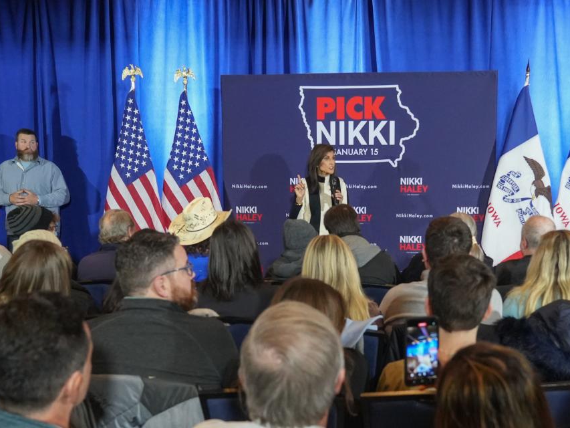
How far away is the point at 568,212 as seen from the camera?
6.42 metres

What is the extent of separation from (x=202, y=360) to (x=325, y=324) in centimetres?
86

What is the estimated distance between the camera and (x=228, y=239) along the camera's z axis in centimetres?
347

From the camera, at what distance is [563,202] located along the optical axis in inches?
254

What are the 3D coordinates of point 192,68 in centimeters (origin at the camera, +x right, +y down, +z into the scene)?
(-97, -153, 751)

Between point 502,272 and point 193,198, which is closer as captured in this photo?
point 502,272

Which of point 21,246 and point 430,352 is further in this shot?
point 21,246

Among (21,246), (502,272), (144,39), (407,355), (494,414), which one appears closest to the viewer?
(494,414)

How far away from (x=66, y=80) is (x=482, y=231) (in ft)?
14.9

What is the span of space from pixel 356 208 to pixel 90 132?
9.83 feet

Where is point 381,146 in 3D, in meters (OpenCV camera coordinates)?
(0.88, -0.62, 6.56)

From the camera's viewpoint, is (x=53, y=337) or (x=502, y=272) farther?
(x=502, y=272)

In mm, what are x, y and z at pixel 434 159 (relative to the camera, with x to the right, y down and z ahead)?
(1363, -496, 6512)

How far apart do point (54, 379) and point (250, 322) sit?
1370mm

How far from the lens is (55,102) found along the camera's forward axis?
763 cm

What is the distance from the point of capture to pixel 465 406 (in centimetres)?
141

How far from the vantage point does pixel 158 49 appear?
754cm

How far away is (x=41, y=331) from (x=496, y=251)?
5502 mm

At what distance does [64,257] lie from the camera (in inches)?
116

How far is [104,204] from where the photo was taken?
25.2ft

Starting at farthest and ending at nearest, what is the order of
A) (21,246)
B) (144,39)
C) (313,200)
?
(144,39)
(313,200)
(21,246)

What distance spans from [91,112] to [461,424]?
674cm

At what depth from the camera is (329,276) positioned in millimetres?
3207
